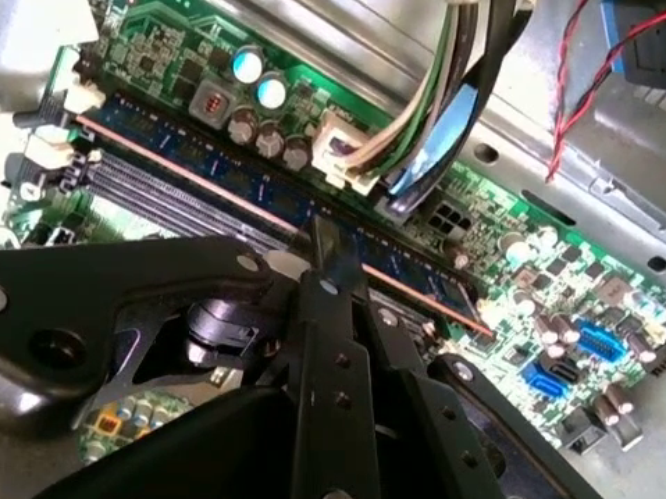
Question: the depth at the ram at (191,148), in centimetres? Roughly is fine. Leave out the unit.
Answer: 15

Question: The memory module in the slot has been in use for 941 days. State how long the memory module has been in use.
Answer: 941 days

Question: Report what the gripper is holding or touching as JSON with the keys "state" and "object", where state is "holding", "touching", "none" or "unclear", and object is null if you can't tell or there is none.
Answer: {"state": "unclear", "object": null}

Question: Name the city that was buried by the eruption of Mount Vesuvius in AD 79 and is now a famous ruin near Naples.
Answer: Pompeii

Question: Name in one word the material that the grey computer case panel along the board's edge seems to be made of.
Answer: Metal

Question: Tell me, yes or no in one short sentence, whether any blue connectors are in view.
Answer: Yes, there are blue connectors on the circuit board.

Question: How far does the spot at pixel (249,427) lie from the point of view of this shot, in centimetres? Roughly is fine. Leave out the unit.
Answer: 8

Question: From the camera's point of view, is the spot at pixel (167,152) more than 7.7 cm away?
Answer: Yes.

